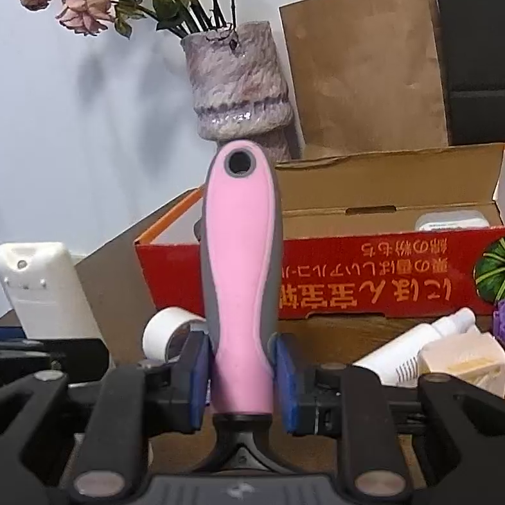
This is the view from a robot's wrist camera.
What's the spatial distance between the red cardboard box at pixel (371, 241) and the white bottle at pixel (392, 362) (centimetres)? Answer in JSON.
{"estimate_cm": 9.1}
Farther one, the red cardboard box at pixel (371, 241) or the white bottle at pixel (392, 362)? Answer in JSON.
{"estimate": "red cardboard box"}
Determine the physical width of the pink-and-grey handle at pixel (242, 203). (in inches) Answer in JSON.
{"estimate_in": 1.0}
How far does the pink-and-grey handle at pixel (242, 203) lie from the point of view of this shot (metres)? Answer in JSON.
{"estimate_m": 0.170}
